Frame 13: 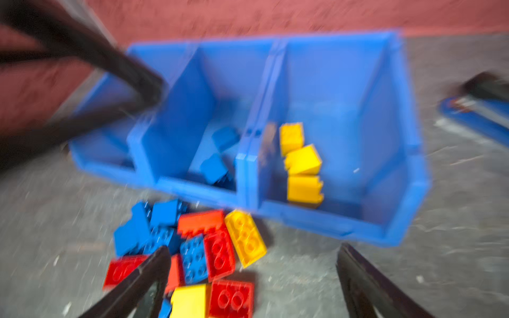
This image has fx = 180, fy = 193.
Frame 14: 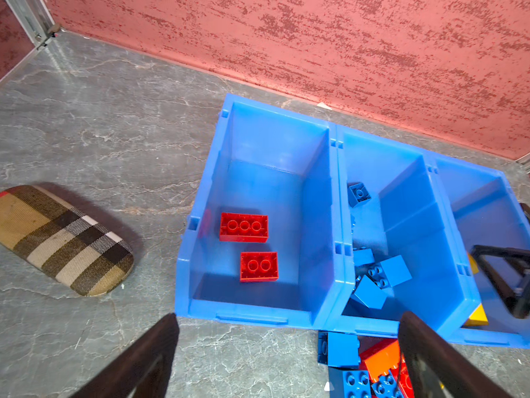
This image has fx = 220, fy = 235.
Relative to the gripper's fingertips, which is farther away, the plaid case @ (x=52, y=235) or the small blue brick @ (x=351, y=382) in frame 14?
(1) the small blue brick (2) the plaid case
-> (2)
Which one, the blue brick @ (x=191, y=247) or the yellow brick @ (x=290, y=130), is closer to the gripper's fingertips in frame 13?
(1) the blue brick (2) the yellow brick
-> (1)
